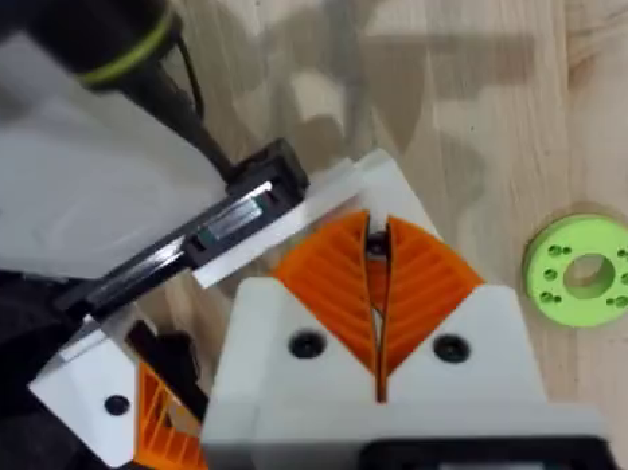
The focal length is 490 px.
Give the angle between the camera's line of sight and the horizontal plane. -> 69°
